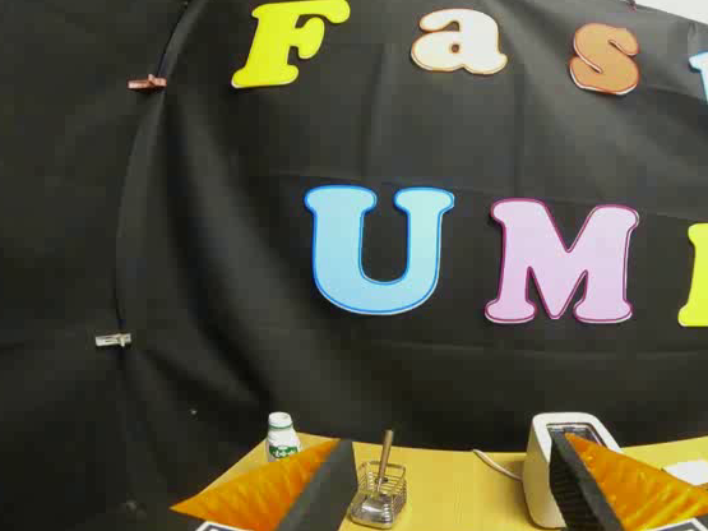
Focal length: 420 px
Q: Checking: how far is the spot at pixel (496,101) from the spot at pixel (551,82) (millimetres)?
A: about 165 mm
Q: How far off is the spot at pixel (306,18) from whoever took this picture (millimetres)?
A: about 974 mm
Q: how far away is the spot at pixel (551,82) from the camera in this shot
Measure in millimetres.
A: about 844 mm
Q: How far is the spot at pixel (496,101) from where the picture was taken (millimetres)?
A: about 874 mm
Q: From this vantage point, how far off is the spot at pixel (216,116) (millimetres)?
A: about 1001 mm
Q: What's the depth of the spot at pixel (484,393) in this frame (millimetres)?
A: about 900 mm
